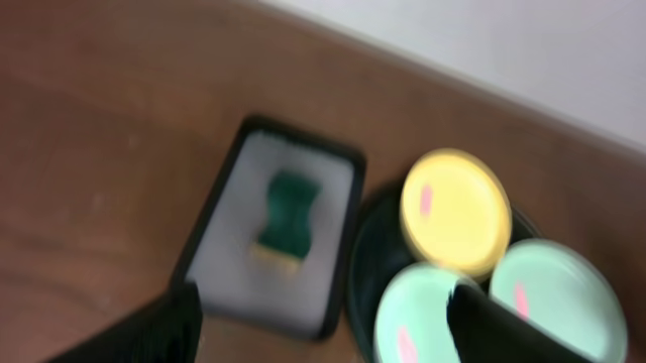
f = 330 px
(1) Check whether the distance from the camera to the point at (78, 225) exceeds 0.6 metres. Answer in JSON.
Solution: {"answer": false}
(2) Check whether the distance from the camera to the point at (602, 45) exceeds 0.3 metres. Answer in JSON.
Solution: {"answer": true}
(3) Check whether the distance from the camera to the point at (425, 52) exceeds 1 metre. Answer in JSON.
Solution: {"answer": false}
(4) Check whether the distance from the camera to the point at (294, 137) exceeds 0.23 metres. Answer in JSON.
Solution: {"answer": true}
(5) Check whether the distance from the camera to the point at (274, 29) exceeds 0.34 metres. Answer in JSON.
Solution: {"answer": true}
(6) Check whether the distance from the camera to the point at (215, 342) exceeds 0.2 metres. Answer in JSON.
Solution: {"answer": true}
